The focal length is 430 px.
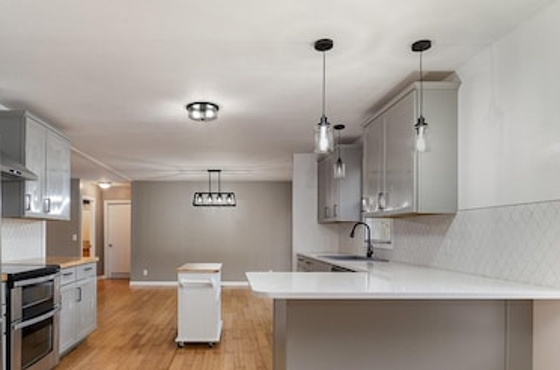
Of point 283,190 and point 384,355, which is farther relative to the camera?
point 283,190

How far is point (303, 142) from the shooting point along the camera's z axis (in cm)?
556

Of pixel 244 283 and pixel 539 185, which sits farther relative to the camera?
pixel 244 283

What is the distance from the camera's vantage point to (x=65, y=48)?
263 centimetres

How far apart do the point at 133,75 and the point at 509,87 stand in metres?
2.47

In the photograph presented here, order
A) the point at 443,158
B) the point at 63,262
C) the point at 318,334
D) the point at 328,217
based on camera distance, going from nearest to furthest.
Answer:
the point at 318,334 → the point at 443,158 → the point at 63,262 → the point at 328,217

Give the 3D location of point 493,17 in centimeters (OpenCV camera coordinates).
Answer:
(113, -90, 252)

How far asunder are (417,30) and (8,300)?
3152 millimetres

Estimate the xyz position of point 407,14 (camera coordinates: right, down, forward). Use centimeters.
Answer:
(66, -90, 243)

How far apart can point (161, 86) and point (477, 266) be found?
2.65 m

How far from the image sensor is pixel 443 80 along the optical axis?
11.6 feet

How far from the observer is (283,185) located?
954 cm

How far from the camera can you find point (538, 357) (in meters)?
2.37

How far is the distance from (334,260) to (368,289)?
7.42 ft

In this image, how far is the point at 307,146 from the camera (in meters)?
5.85

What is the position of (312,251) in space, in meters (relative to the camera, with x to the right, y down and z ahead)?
(0.43, 0.97, 6.09)

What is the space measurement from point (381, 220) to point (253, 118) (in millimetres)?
1951

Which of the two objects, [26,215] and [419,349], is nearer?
[419,349]

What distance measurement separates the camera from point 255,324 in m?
5.41

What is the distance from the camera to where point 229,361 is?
12.5 feet

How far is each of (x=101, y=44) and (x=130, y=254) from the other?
7723 mm

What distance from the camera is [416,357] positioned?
2345mm

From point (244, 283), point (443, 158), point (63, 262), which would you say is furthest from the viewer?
point (244, 283)
